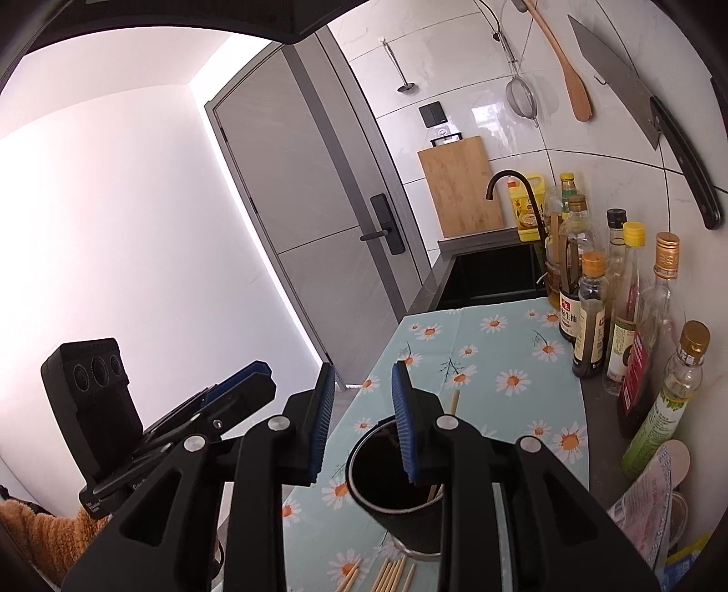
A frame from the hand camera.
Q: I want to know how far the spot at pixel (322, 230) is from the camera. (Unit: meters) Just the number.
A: 1.385
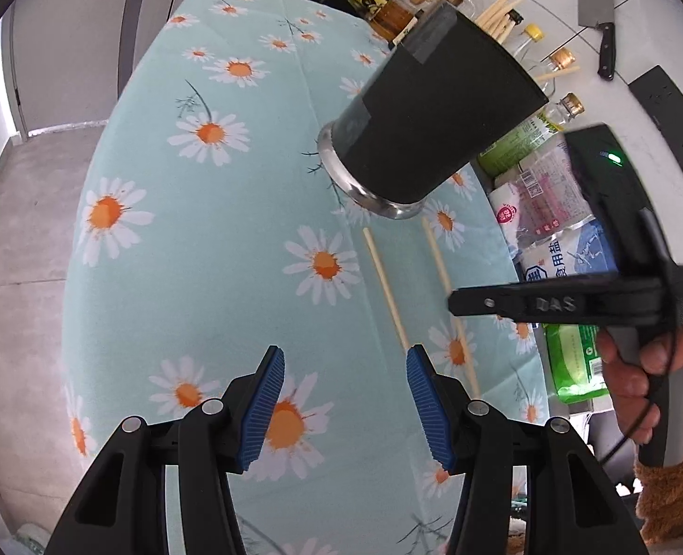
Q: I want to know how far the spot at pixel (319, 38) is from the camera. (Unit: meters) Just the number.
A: 0.330
